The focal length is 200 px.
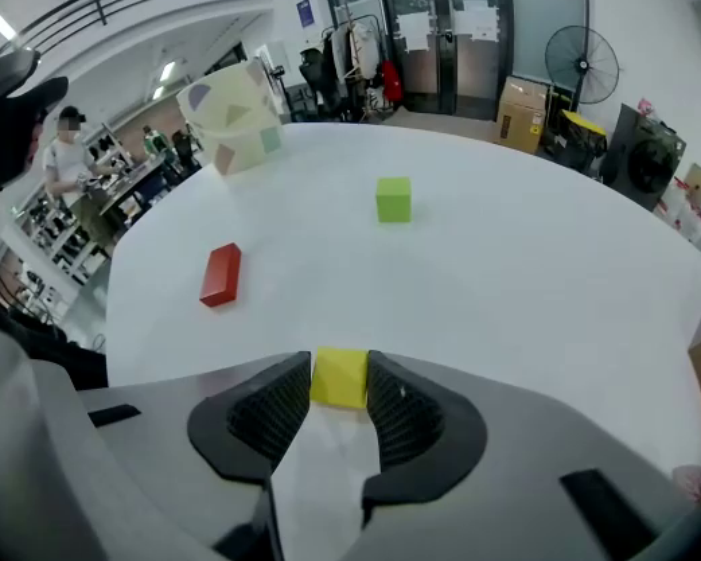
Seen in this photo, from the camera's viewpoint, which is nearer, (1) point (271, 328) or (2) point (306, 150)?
(1) point (271, 328)

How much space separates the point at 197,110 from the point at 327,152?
253mm

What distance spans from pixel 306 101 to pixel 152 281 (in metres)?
4.405

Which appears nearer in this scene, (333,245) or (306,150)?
(333,245)

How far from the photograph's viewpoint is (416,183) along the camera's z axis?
0.716ft

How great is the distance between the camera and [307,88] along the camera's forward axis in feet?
8.813

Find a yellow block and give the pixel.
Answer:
(339, 377)

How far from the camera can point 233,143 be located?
0.952 ft

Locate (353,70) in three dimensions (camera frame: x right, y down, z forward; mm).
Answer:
(74, -2682, 1818)

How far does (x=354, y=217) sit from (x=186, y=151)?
3856 mm

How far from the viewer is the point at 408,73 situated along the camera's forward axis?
6.710 ft

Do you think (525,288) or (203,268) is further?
(203,268)

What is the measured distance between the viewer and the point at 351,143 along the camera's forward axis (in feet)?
1.047

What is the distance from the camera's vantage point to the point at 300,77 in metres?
2.596

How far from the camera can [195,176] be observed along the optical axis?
40.5 centimetres

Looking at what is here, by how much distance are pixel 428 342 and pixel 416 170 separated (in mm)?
215

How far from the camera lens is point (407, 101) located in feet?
7.978

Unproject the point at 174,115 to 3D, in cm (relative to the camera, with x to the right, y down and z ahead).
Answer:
(-519.9, -473.3, 355.0)
